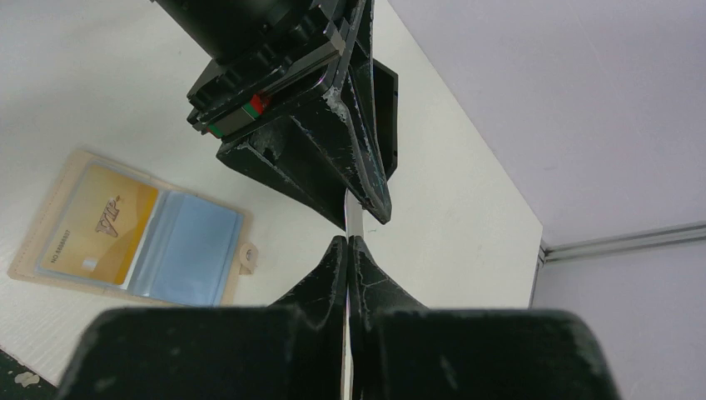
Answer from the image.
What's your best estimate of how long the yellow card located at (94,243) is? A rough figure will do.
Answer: 85 millimeters
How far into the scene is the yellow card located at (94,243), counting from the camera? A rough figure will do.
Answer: 277 millimeters
